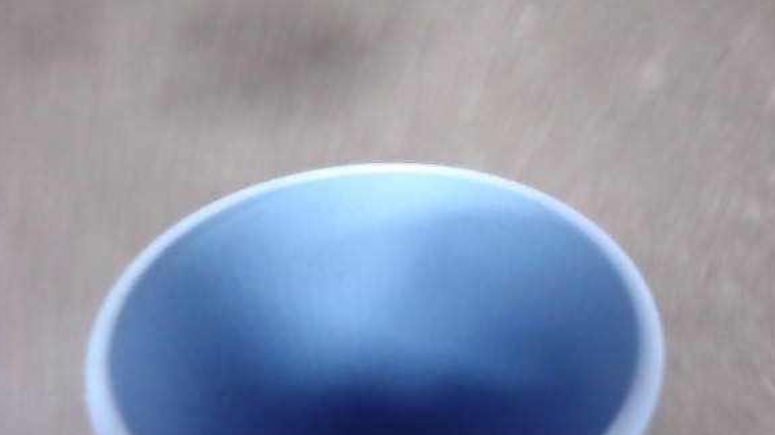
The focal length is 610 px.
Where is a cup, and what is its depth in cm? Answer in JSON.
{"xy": [367, 369], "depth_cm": 13.6}
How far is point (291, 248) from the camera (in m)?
0.116
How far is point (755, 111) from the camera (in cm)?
34.3
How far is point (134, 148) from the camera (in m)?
0.248
